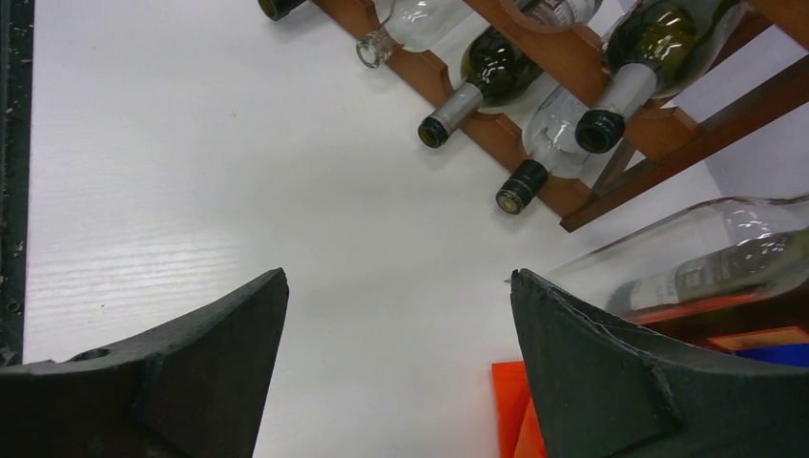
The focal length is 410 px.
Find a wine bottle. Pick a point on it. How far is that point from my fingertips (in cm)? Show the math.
Where the fingertips would meet: pixel (398, 277), depth ~ 15.0 cm
Wine bottle: pixel (557, 156), depth ~ 39.1 cm
Ahead = object depth - fingertip depth = 39.1 - 15.0 = 24.1 cm
Right of the fingertips ~ 14.9 cm
Down from the fingertips ~ -8.7 cm
Distance = sqrt(ahead**2 + right**2 + down**2) = sqrt(24.1**2 + 14.9**2 + (-8.7)**2) = 29.6 cm
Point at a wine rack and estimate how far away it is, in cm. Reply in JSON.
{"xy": [675, 140], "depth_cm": 30.0}
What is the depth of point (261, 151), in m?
0.35
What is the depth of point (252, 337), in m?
0.11
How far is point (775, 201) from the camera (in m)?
0.20
